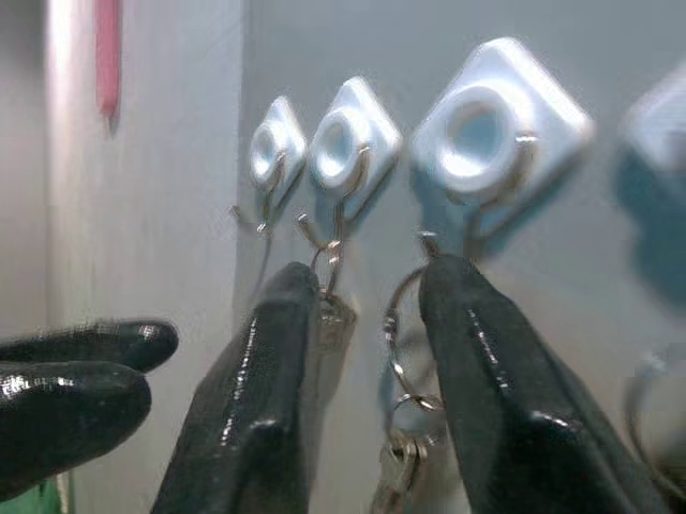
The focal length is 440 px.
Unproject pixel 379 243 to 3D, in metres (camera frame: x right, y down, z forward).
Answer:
(0.013, -0.002, 0.144)

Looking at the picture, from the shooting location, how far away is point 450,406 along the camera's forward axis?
8.1 cm

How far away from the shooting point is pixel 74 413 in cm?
10.7

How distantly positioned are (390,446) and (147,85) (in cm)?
40.0

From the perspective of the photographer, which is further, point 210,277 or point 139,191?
point 139,191

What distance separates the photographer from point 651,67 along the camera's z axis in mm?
80

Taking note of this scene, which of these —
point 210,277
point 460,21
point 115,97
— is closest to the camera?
point 460,21

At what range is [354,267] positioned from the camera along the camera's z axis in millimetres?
155

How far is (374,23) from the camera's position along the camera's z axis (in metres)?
0.141

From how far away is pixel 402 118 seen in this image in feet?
0.435

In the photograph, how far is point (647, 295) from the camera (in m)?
0.081

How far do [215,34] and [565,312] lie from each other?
25.4 centimetres

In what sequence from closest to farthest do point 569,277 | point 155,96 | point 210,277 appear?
point 569,277
point 210,277
point 155,96

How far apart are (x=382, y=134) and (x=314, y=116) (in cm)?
4.2

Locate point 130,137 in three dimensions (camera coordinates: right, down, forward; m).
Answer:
(-0.229, -0.122, 0.478)

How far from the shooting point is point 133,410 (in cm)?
11.4

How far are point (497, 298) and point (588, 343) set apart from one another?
2.0 cm

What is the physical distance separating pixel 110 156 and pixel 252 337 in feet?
1.898

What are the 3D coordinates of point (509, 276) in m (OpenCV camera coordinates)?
(0.040, 0.006, 0.103)

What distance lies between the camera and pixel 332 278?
6.51 inches

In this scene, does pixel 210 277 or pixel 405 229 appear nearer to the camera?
pixel 405 229

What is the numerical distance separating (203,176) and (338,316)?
170 millimetres
